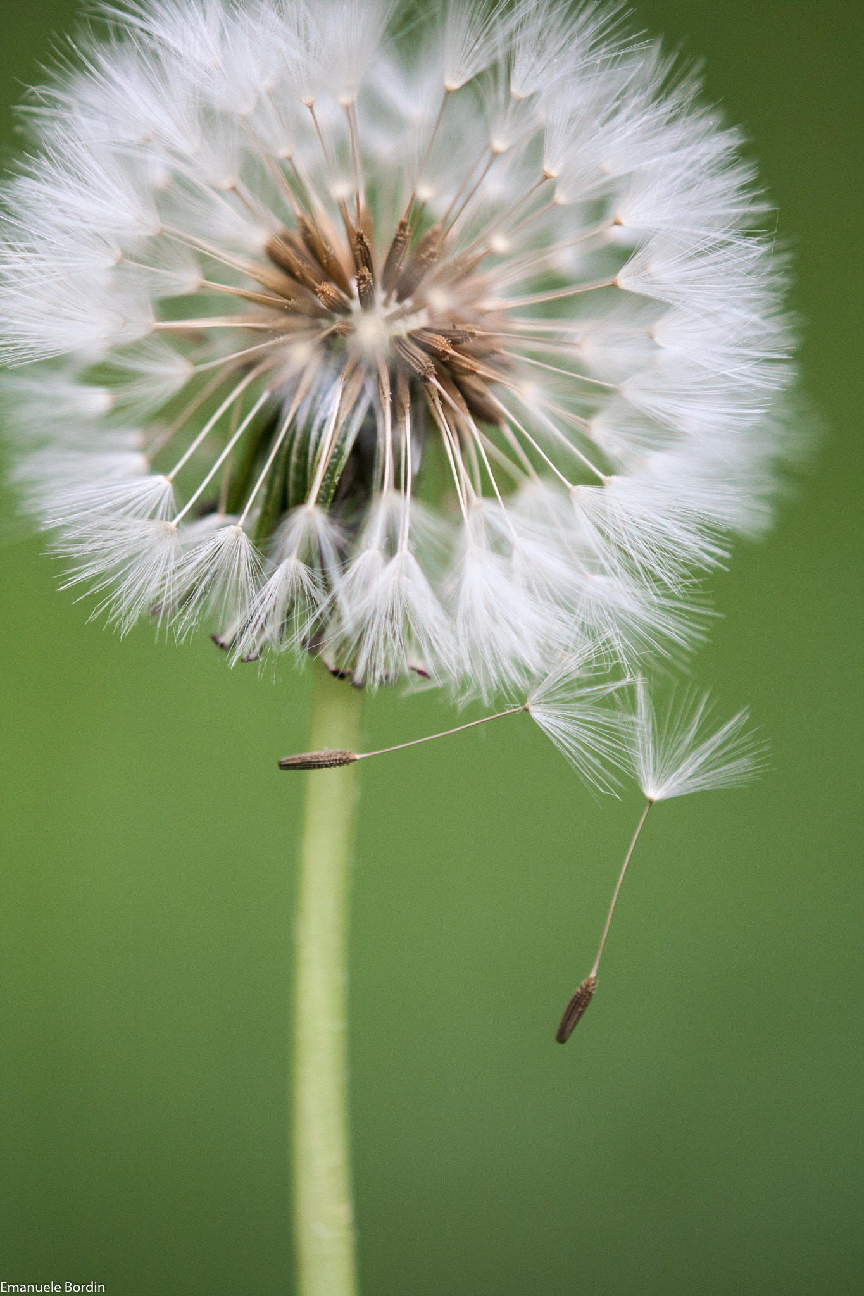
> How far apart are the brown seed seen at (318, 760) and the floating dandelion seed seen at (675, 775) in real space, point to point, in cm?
About 1.9 cm.
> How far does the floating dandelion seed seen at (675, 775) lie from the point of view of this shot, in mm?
About 73 mm.
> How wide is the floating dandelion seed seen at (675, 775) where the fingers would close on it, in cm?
About 0.6 cm.
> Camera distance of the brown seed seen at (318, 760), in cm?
About 6.7 cm.
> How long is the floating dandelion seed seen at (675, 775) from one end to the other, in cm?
About 1.9 cm.
